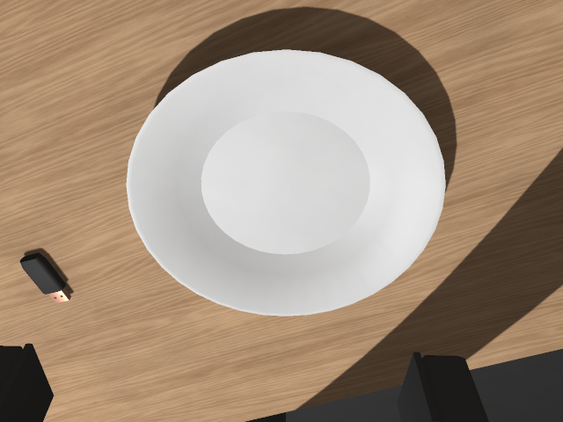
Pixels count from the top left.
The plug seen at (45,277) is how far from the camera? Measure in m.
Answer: 0.339 m.
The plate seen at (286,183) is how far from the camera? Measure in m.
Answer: 0.298 m.
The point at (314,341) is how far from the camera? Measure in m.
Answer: 0.392 m.
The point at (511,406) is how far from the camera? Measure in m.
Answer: 2.029 m.
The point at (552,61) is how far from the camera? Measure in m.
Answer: 0.258 m.
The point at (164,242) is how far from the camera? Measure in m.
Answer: 0.306 m.
